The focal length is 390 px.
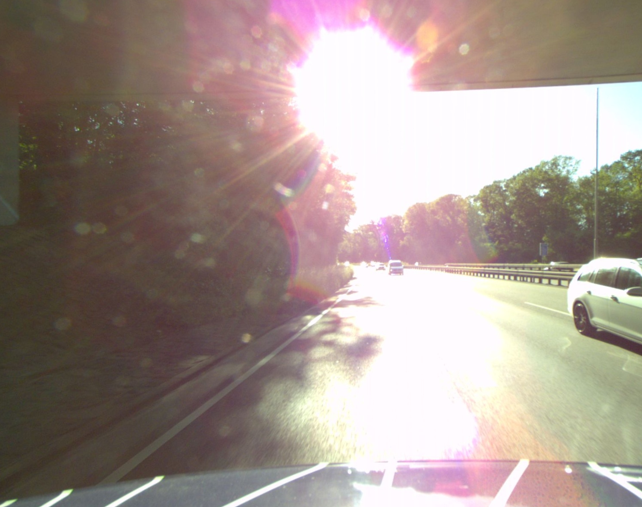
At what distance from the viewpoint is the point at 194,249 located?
682 inches

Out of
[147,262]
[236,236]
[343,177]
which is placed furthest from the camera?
[343,177]

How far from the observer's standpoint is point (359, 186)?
44.1 m

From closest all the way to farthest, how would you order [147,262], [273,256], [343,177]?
[147,262]
[273,256]
[343,177]

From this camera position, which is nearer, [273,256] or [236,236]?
[236,236]

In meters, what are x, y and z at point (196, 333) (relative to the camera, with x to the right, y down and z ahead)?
(-2.83, 1.93, 10.02)

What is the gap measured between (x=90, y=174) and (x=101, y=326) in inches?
326

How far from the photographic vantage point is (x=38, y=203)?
15.7 meters

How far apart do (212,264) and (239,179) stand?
4447 mm

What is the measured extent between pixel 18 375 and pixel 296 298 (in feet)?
26.6

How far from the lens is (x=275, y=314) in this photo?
12397mm

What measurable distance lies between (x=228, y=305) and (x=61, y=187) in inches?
290

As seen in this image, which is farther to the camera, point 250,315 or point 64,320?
point 250,315

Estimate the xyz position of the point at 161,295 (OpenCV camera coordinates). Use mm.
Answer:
(-4517, 1281, 12630)

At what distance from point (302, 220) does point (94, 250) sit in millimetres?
23851

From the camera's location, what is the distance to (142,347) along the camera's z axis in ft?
30.3

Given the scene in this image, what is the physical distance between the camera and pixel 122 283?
12.1 m

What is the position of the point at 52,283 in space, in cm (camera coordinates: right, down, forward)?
(-602, 71, 1041)

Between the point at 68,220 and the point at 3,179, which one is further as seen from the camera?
the point at 68,220

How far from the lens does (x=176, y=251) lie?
1680cm

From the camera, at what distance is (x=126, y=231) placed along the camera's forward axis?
50.3 ft

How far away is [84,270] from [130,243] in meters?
3.21

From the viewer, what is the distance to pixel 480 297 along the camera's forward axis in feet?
51.7
